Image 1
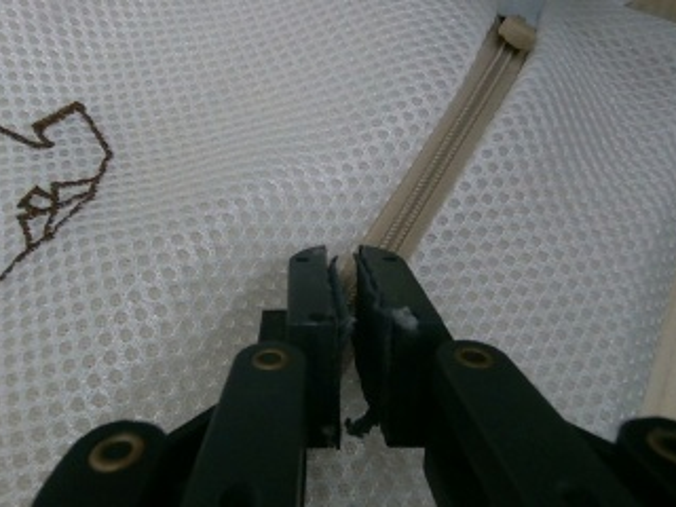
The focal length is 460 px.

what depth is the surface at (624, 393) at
113 millimeters
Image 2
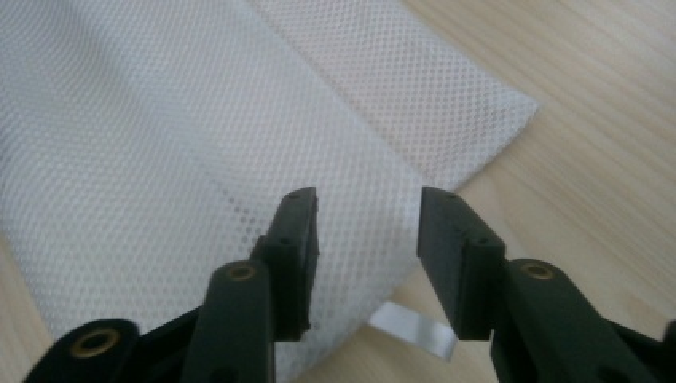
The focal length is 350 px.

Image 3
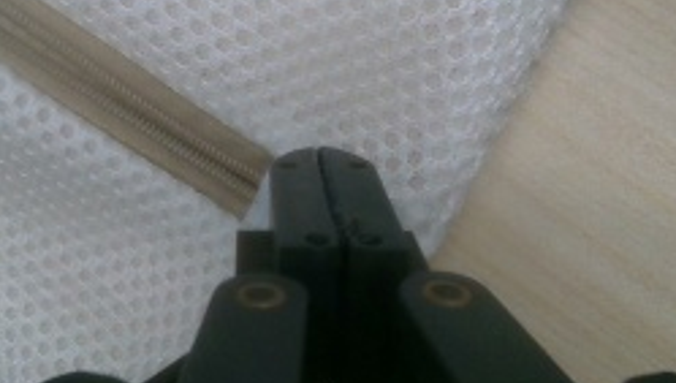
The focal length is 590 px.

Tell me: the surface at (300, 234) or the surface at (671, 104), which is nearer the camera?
The surface at (300, 234)
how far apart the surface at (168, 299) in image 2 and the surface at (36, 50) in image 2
175 millimeters
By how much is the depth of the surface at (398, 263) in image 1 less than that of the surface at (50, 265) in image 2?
64 millimeters
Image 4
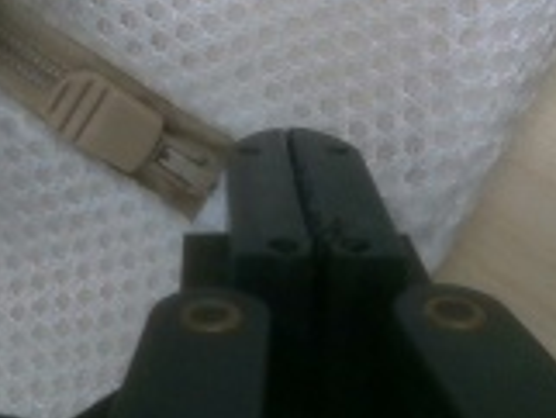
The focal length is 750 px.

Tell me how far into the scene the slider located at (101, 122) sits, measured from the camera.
113 millimeters
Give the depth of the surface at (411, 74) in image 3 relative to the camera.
104 millimeters
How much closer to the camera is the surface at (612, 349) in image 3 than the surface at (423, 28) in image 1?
36 millimeters
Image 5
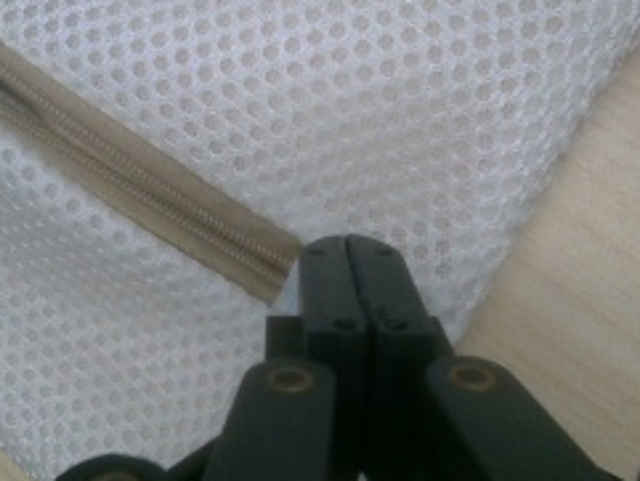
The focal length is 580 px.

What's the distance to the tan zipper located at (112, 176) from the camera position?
120 millimeters
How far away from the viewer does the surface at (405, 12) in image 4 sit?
108 millimeters
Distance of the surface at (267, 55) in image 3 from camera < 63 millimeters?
No
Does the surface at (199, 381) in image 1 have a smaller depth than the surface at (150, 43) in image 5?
Yes
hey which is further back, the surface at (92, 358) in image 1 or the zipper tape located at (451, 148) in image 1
The zipper tape located at (451, 148) in image 1
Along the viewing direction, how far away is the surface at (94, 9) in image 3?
100 millimeters
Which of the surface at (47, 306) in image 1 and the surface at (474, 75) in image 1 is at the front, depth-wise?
The surface at (47, 306) in image 1
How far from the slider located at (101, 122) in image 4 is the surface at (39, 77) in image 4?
14 millimeters
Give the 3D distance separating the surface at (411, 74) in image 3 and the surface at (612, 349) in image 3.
60 millimeters
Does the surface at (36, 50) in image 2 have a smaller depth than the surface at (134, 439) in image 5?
No
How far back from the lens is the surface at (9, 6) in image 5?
128 millimeters
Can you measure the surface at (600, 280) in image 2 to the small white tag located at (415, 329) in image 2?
82 millimeters
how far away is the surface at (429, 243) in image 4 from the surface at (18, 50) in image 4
71 millimeters
